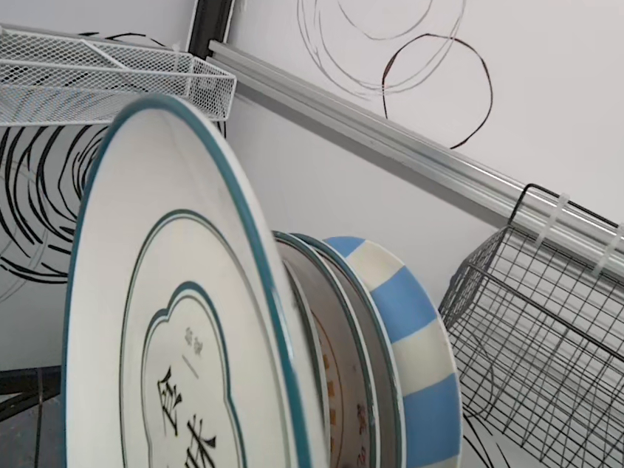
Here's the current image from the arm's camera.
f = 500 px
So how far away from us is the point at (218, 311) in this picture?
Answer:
about 15.3 cm
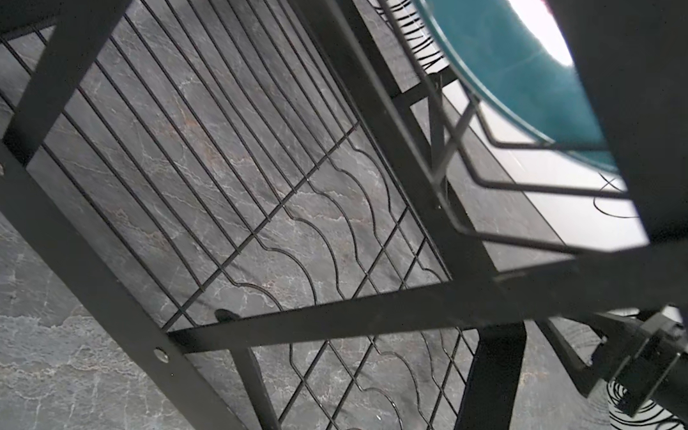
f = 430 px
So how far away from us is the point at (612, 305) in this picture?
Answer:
about 8.2 cm
